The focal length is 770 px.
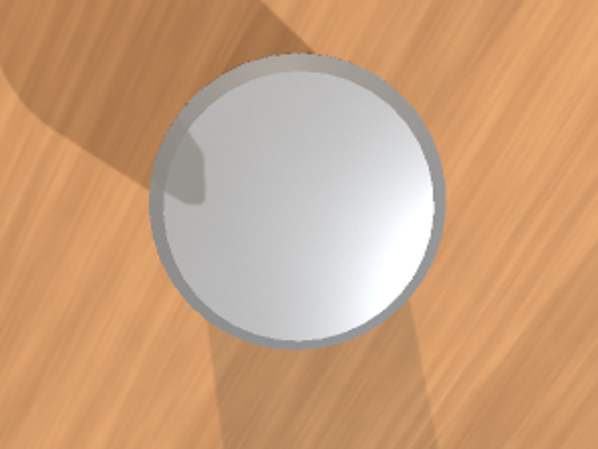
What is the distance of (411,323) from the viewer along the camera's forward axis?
31.2cm

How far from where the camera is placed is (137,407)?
1.026 feet

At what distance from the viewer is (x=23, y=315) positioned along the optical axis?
0.30m

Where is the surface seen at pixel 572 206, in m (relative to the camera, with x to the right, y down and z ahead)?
(0.107, -0.006, 0.307)

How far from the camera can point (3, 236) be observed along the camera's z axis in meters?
0.30

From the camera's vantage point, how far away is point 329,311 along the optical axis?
0.638 feet

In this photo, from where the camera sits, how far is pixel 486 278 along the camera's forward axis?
1.019 feet

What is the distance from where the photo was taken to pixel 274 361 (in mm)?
312

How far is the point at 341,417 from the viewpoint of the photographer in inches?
12.54
